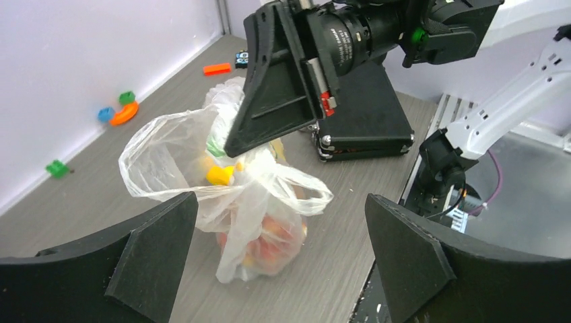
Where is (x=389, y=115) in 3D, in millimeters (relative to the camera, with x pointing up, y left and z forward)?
(105, -234, 652)

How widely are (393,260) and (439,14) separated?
0.761 feet

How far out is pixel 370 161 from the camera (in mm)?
665

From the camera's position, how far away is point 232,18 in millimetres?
961

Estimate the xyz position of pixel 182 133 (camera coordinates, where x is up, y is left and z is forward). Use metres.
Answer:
(0.028, 0.101, 0.286)

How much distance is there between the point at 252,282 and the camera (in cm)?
51.9

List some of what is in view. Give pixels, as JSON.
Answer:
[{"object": "film", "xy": [269, 242]}]

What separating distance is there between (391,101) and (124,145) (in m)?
0.651

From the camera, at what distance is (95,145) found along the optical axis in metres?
0.708

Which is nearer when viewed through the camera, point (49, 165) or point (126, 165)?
point (126, 165)

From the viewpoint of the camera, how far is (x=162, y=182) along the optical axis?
0.275 m

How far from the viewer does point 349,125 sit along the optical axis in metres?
0.622

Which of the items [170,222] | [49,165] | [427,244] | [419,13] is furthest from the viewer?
[49,165]

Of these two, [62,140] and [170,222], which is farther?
[62,140]

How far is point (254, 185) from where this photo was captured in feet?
0.793

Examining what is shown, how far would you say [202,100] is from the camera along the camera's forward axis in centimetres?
78.9

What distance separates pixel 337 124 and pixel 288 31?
16.38 inches

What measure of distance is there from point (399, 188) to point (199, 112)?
1.606ft
